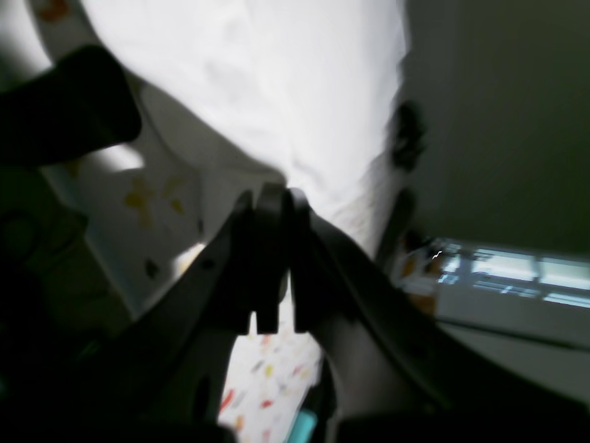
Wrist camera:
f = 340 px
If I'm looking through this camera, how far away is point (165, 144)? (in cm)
13.9 centimeters
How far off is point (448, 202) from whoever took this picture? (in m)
0.946 meters
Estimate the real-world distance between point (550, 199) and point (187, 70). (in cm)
98.1 centimeters
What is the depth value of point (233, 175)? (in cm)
18.6 centimeters
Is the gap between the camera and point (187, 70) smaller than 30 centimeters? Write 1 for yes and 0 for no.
1
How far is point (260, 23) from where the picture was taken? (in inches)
7.7 inches
